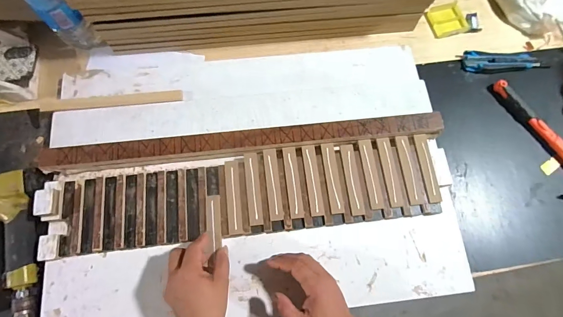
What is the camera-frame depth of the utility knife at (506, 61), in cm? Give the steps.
Edge pixels: (460, 62), (540, 62)
Physical size parallel to the image plane ≈ 15.0 cm
Size in the image = 540 − 460 = 80 px
Focal length ≈ 320 px
Depth = focal length × physical size ÷ size in the image = 320 × 15.0 ÷ 80 = 60.0 cm
